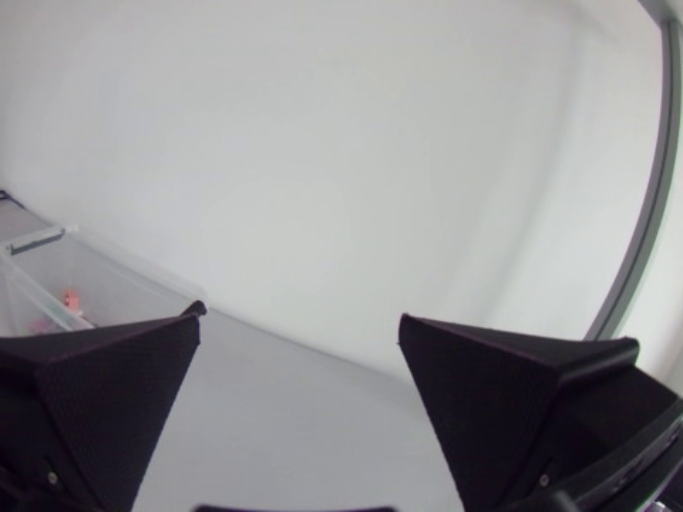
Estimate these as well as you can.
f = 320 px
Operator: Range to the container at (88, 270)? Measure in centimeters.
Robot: Approximately 41.0 cm.
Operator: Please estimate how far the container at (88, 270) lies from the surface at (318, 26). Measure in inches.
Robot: It's about 25.0 in.
